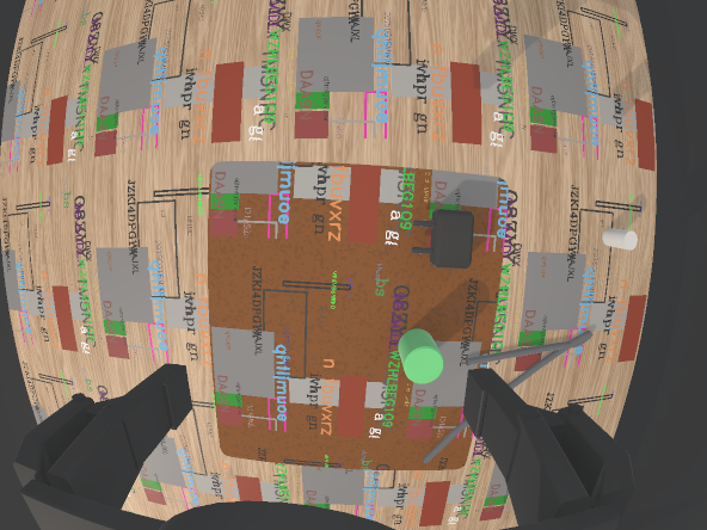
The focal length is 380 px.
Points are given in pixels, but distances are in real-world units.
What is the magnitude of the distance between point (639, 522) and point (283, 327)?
2.221 m

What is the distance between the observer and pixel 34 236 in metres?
0.275

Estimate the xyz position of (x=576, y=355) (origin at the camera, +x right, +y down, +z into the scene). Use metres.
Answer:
(0.199, 0.079, 0.288)

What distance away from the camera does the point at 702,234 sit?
1.004 metres

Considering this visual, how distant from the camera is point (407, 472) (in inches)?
12.04

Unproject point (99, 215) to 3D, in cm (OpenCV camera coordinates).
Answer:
(-21.9, -4.4, 27.3)

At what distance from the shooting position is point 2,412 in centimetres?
115.0

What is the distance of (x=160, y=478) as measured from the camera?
31.3 cm

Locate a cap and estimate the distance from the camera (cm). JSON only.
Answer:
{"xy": [620, 239], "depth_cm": 24.7}

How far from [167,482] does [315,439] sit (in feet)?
0.587

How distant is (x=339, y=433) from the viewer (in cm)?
29.9

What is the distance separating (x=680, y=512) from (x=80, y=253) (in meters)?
2.743

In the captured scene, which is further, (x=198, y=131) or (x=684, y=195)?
(x=684, y=195)

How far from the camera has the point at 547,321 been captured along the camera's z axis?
0.284 m

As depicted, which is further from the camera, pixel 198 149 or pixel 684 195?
pixel 684 195

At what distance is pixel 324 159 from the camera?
26.6 cm

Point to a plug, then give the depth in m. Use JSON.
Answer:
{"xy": [449, 238], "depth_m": 0.249}

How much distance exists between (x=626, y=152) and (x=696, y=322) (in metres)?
1.432

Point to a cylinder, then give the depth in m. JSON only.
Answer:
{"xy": [420, 356], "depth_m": 0.246}
